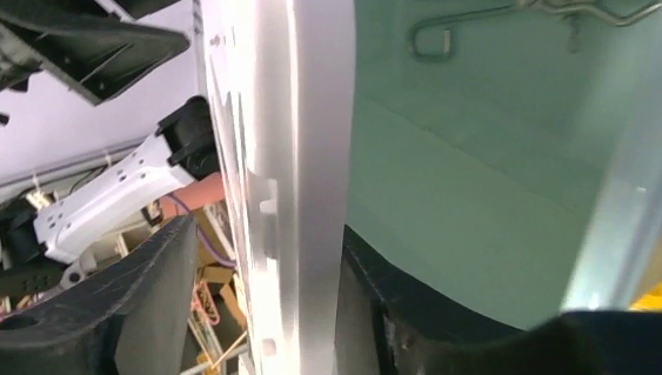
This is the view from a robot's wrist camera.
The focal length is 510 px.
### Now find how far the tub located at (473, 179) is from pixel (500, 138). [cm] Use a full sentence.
Between pixel (500, 138) and the tub located at (473, 179), the distance is 5 cm.

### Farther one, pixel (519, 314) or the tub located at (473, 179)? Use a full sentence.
Comparing the tub located at (473, 179) and pixel (519, 314), the more distant object is the tub located at (473, 179).

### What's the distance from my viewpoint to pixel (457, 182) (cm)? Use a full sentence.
Relative to the camera, pixel (457, 182) sits at a depth of 31 cm.

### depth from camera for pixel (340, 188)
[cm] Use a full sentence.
In this image, the depth of pixel (340, 188) is roughly 10 cm.

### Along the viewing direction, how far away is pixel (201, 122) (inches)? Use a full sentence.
In this image, the depth of pixel (201, 122) is roughly 23 in.

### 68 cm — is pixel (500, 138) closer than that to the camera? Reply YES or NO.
YES.

